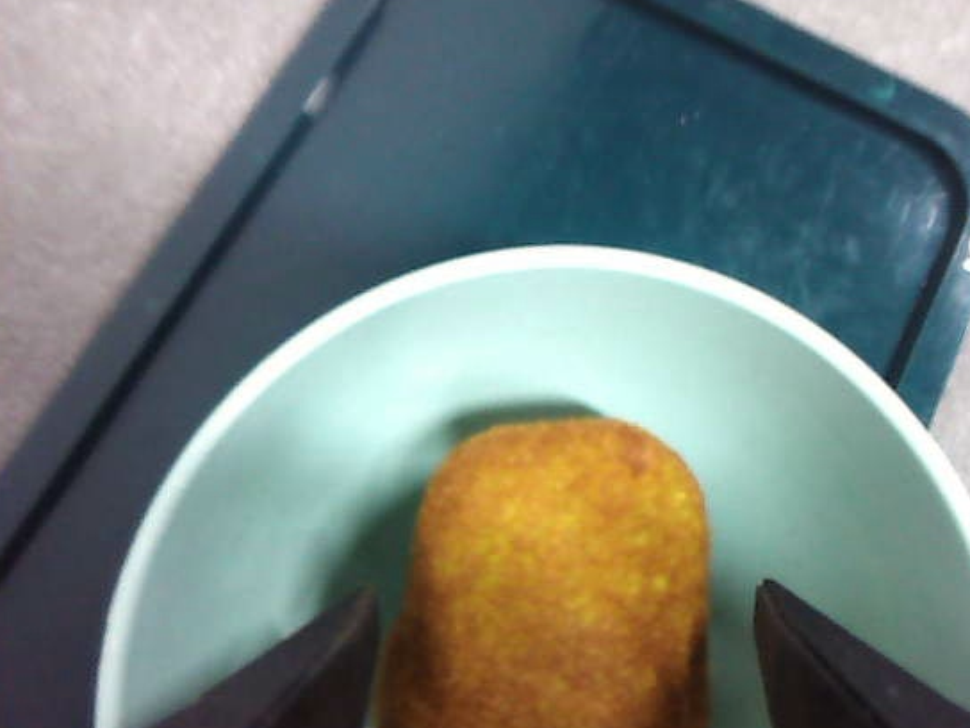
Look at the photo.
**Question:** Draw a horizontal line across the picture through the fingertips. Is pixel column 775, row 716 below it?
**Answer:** yes

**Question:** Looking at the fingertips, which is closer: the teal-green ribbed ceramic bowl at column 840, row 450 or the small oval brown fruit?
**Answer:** the small oval brown fruit

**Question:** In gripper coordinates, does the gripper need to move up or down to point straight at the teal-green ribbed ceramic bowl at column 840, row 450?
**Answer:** up

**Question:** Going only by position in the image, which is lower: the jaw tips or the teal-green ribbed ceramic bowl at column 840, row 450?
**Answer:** the jaw tips

